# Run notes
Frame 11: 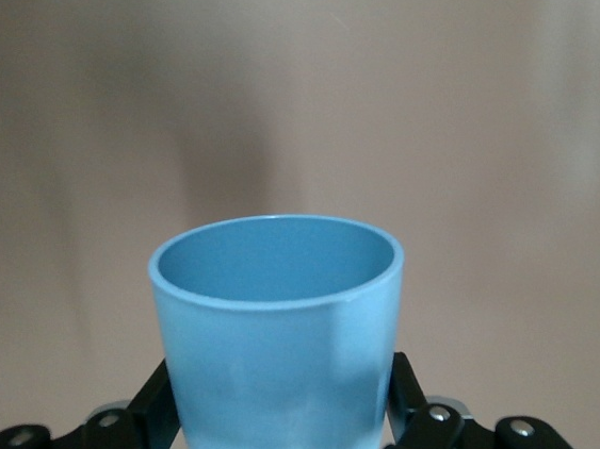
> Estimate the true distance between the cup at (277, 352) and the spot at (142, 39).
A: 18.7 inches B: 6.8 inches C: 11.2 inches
C
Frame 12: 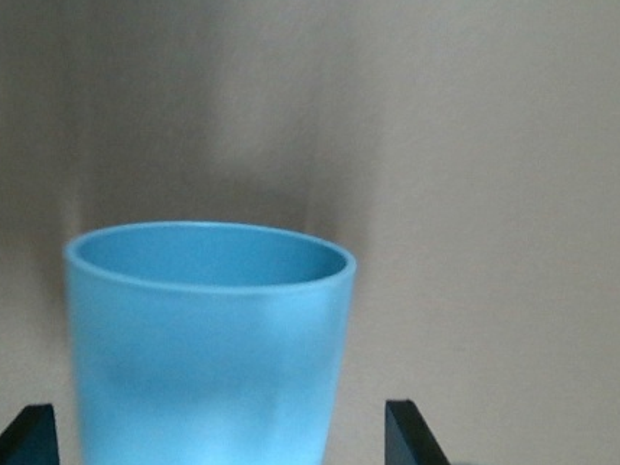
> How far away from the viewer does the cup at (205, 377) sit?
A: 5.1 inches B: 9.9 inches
A
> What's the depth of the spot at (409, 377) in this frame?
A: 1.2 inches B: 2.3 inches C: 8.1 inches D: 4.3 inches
C
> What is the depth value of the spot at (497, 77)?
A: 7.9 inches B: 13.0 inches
A
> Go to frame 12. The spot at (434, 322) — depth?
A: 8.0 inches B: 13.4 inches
A
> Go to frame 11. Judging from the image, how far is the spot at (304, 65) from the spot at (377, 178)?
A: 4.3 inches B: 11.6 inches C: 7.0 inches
A
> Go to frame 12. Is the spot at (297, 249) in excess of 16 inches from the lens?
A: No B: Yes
A
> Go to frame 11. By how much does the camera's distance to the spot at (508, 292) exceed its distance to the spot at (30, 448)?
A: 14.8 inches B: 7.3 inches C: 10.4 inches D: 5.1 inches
C
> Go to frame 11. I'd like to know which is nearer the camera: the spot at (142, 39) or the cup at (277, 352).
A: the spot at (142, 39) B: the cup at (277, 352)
B
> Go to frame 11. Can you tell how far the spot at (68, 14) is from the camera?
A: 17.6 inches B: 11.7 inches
B
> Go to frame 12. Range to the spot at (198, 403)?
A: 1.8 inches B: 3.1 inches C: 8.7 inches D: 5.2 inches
D
